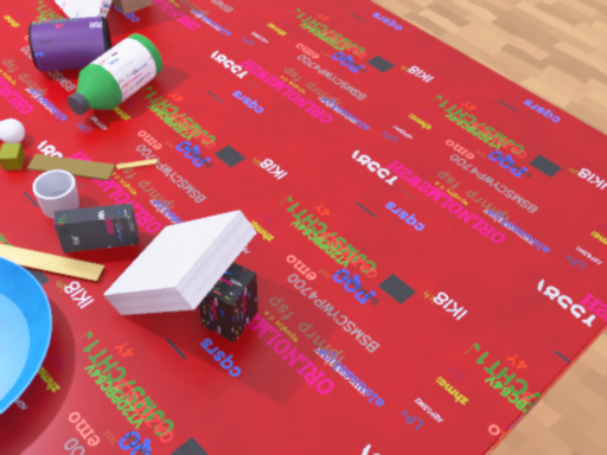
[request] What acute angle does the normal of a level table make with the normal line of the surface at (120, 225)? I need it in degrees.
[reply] 90
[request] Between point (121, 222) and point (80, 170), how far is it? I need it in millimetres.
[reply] 156
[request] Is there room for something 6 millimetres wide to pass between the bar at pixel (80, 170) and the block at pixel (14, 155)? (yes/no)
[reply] Yes
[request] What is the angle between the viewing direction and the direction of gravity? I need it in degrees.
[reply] 41
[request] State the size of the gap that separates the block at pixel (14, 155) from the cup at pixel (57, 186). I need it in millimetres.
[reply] 66
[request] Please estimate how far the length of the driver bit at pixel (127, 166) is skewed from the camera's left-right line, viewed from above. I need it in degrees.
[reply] 14
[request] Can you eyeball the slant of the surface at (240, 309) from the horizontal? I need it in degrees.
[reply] 90
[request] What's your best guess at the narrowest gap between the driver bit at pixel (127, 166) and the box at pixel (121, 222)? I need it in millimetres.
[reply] 112
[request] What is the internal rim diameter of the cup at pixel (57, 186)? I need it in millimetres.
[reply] 45
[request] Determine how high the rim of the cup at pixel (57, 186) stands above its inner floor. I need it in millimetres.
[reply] 33
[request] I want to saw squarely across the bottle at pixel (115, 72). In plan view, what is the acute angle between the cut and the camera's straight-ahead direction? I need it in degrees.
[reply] 56
